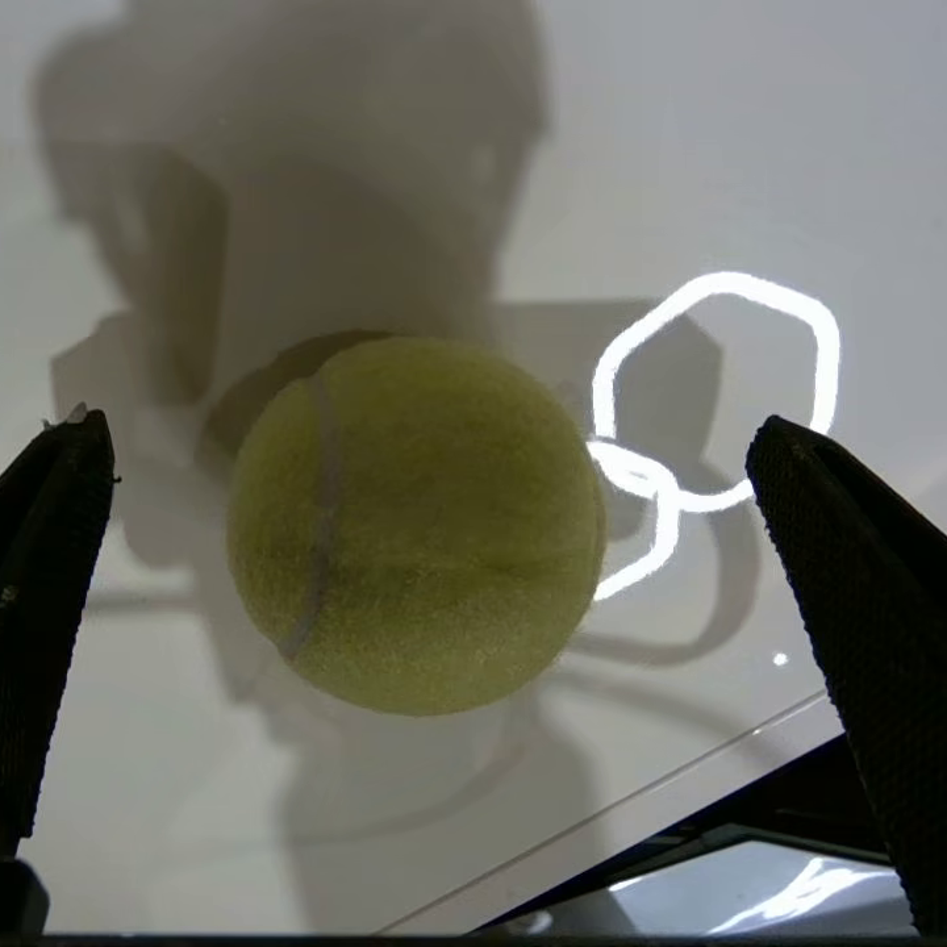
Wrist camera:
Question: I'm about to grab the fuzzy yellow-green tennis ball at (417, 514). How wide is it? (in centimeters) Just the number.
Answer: 5.6

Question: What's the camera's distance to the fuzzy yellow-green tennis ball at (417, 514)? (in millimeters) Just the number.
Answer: 120

